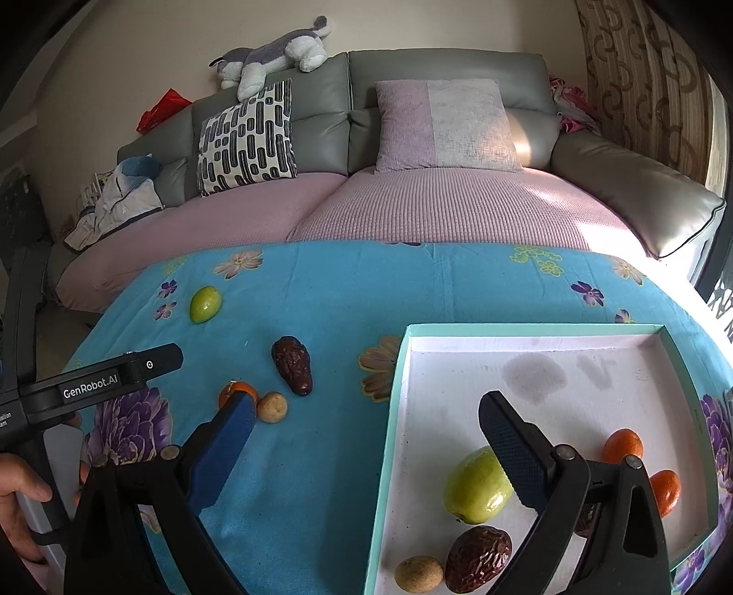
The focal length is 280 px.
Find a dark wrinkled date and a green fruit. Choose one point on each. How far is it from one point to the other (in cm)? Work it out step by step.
Dark wrinkled date: at (291, 358), depth ≈ 22.7 cm
Green fruit: at (477, 490), depth ≈ 11.8 cm
Difference in the image plane ≈ 13.3 cm
Depth difference = 22.7 − 11.8 = 10.9 cm
Total distance = √(difference in the image plane² + depth difference²) = √(13.3² + 10.9²) = 17.2 cm
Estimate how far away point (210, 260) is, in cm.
42.3
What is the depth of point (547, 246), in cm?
36.9
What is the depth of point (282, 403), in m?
0.207
